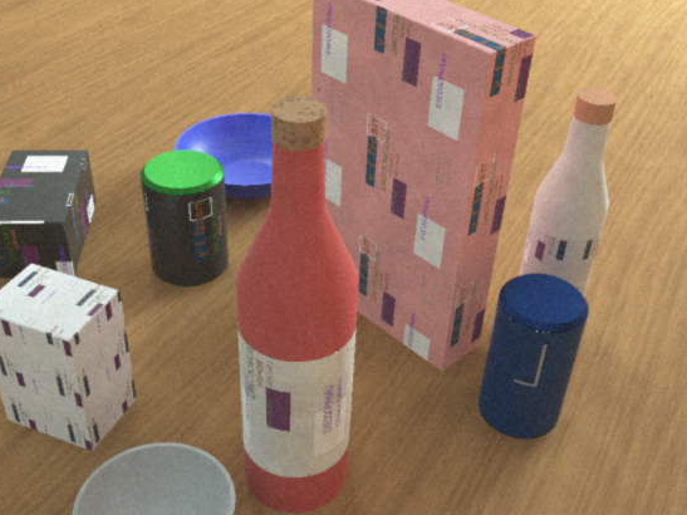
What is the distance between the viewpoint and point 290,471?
1.898 feet

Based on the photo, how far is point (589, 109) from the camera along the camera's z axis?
63.7cm

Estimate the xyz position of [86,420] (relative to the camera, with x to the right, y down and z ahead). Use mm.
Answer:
(-188, 119, 623)

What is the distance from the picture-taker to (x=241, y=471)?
2.081ft

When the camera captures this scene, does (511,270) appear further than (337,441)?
Yes

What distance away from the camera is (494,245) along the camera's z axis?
2.243 ft

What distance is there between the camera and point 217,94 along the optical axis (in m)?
1.125

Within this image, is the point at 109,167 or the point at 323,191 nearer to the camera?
the point at 323,191

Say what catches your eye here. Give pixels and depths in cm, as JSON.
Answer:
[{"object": "bottle", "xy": [573, 197], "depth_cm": 67.2}, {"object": "box", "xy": [417, 150], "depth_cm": 63.9}, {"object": "can", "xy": [531, 354], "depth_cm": 61.1}]

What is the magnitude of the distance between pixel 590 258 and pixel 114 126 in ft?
2.016

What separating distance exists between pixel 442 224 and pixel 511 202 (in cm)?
31.7

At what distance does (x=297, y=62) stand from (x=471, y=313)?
0.625 meters

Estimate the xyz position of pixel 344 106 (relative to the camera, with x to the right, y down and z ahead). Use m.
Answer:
(0.001, -0.122, 0.681)

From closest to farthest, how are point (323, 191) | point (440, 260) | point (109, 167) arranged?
point (323, 191) < point (440, 260) < point (109, 167)

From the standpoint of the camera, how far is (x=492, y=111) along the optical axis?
23.08 inches

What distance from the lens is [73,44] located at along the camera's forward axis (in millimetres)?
1231

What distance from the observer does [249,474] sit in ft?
2.001

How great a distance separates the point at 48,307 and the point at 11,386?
0.260ft
